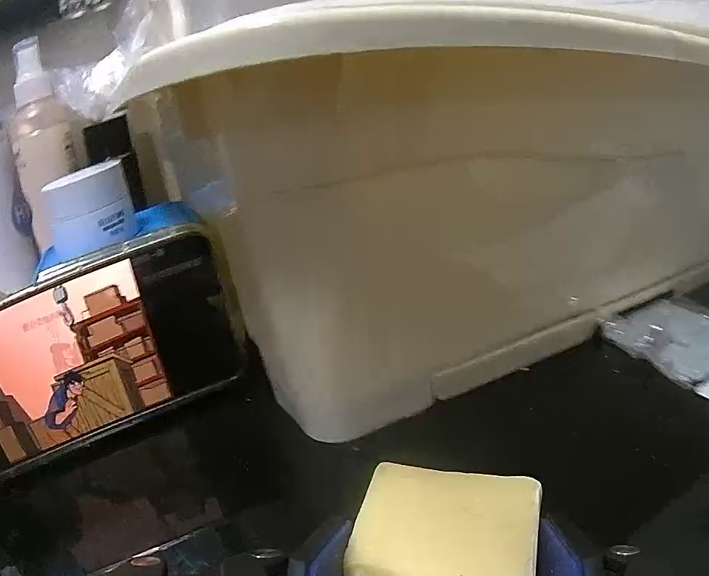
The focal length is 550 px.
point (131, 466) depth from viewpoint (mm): 219
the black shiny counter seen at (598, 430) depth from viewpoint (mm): 193
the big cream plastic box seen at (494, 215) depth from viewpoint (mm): 205
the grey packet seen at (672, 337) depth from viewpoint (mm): 235
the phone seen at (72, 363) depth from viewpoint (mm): 227
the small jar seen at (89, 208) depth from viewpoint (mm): 254
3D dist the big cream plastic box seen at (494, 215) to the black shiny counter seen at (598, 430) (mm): 93
